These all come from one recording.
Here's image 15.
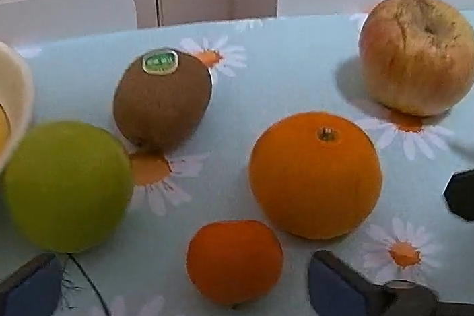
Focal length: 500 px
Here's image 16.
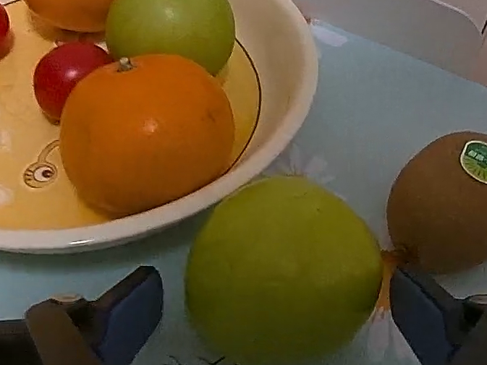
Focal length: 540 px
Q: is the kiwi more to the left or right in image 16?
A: right
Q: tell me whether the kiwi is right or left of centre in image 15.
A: left
